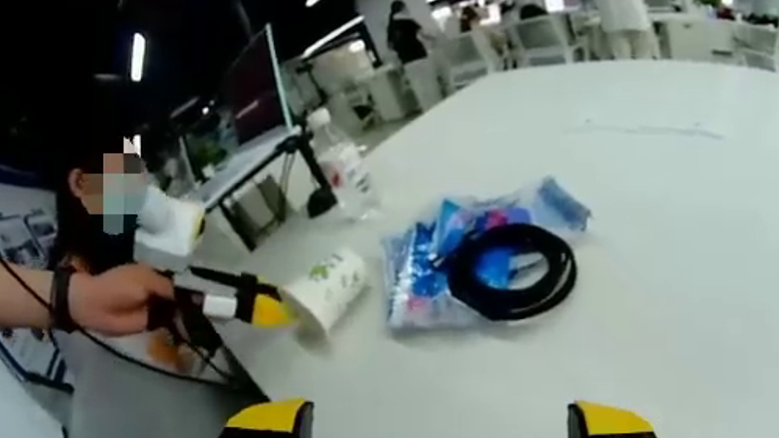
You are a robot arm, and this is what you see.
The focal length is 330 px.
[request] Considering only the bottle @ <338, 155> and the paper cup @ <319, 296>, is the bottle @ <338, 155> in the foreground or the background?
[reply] The background
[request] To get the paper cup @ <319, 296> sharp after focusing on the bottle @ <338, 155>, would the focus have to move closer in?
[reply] Yes
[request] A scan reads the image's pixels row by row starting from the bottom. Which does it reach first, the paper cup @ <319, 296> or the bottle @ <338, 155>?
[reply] The paper cup
